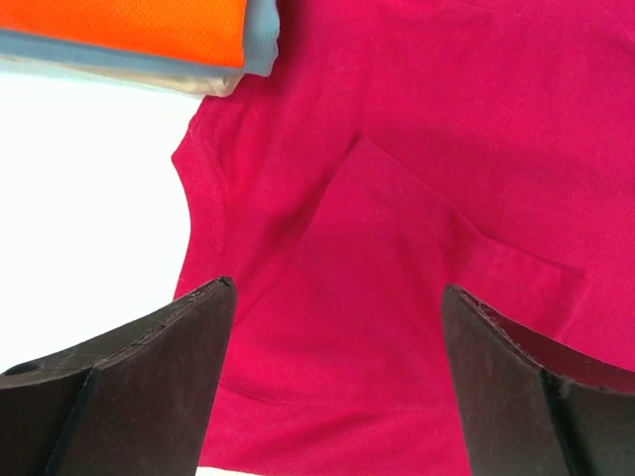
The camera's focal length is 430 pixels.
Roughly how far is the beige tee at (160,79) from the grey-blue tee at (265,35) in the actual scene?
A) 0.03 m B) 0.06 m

B

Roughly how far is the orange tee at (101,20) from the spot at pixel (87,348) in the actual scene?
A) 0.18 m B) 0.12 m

B

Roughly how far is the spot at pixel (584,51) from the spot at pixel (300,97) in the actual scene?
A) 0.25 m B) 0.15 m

B

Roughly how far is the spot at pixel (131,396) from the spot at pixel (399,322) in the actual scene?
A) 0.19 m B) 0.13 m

A

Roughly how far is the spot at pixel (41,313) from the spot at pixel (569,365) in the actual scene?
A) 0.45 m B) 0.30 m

B

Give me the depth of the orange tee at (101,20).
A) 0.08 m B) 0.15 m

B

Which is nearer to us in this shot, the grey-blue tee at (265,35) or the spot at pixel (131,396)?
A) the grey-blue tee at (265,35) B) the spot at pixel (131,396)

B

